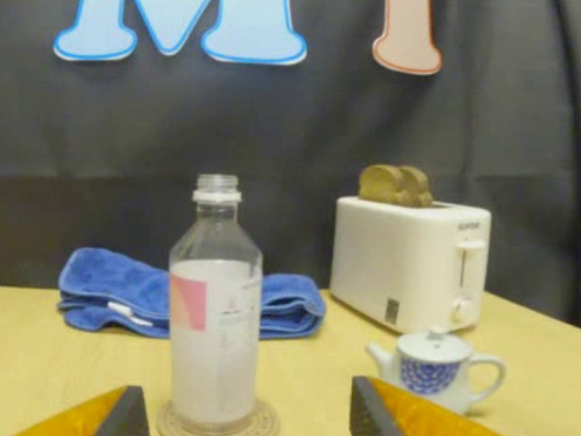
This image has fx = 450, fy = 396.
viewer distance to the point at (181, 186) (mm) = 605
Distance (the point at (543, 70), the point at (14, 0)) (mm) = 959
the point at (543, 70) depth value (mm) = 720
the point at (271, 314) / the point at (576, 83) distance (mm) = 751
further back: the point at (576, 83) or the point at (105, 182) = point at (576, 83)
spatial distance the point at (133, 29) to the point at (105, 182) (mm) = 262
the point at (133, 29) depth value (mm) = 560
viewer distance to the point at (14, 0) (mm) = 506
